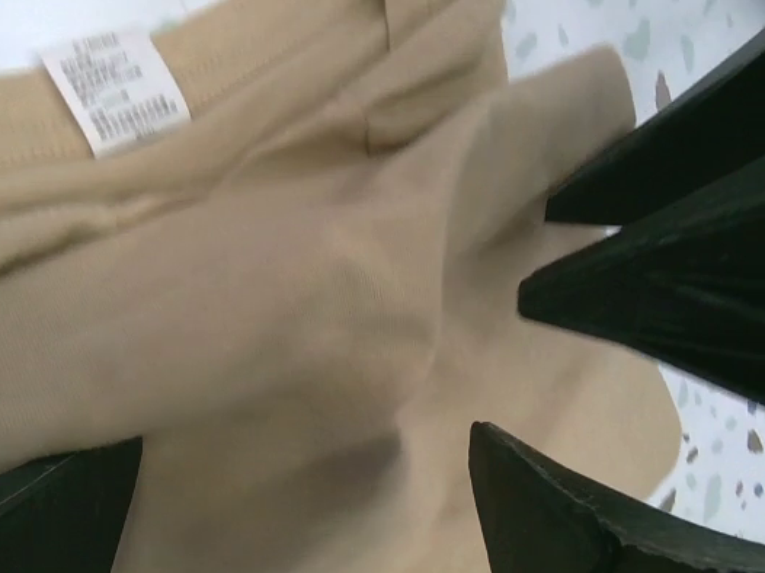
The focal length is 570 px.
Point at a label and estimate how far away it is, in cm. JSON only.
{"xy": [118, 87], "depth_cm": 16.1}
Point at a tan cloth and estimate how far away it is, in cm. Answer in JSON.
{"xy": [281, 301], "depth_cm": 13.6}
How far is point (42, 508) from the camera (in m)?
0.097
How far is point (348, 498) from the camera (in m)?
0.170
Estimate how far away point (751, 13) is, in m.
0.292
